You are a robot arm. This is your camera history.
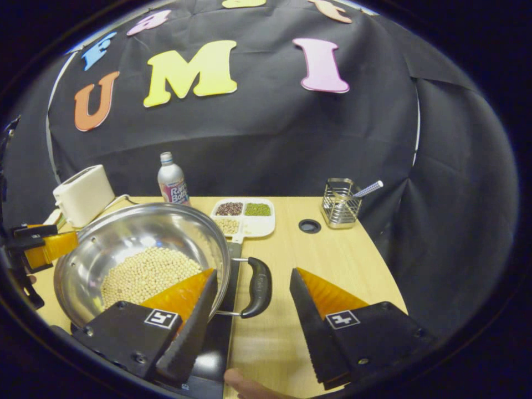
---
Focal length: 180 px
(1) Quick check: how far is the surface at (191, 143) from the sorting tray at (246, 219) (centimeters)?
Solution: about 38.5 centimeters
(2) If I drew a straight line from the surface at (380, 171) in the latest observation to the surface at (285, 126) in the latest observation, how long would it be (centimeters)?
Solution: about 43.3 centimeters
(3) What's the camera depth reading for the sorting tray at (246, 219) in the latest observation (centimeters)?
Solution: about 42.5 centimeters
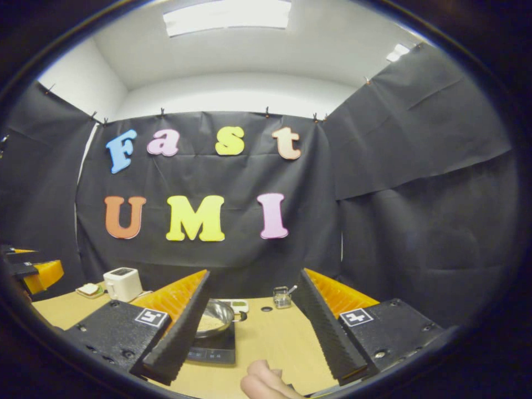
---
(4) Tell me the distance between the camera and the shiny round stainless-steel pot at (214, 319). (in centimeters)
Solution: about 49.8 centimeters
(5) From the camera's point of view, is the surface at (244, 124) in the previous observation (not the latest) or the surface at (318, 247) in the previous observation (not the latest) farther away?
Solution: the surface at (244, 124) in the previous observation (not the latest)
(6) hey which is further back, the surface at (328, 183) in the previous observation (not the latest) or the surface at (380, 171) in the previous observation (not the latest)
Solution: the surface at (380, 171) in the previous observation (not the latest)
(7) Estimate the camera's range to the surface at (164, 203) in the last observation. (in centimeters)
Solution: about 100.1 centimeters
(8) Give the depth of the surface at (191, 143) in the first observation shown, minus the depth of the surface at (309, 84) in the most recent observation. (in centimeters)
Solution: -111.4 centimeters
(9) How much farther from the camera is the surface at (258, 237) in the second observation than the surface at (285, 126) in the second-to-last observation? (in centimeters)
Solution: 49.0 centimeters
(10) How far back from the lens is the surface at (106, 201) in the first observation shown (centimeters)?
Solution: about 46.8 centimeters
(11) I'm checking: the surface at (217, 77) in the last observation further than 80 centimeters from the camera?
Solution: yes
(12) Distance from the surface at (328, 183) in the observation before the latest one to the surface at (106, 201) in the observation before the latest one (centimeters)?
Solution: about 75.5 centimeters
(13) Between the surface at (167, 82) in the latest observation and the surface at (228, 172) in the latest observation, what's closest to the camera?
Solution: the surface at (228, 172) in the latest observation
